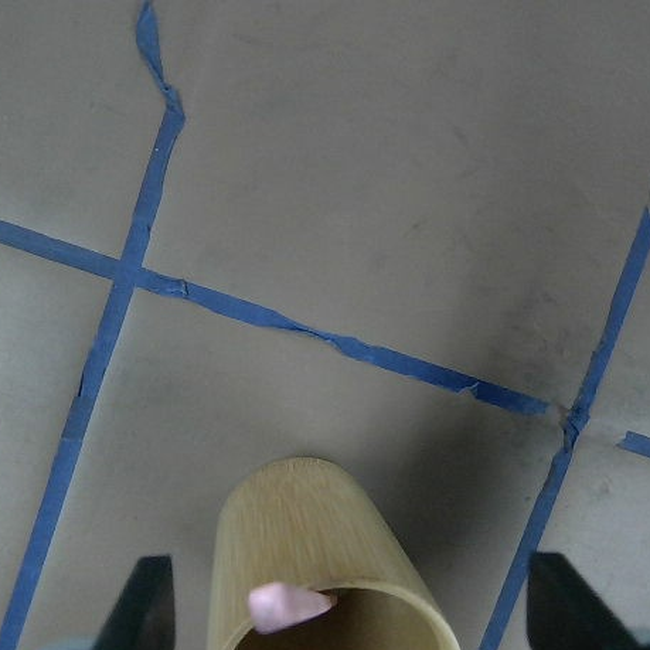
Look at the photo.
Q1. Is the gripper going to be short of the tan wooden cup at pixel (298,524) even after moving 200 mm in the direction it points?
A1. No.

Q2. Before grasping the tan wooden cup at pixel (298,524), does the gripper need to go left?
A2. Yes.

